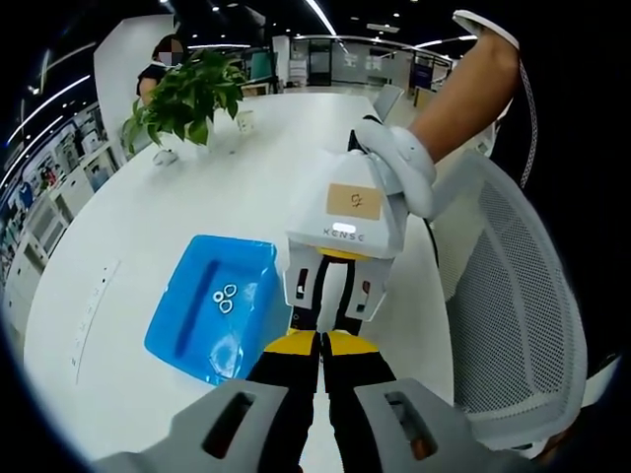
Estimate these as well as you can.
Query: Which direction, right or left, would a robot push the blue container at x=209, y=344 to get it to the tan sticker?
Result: right
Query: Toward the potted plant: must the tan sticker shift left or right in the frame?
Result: left
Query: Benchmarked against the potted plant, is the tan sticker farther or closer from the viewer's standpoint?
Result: closer
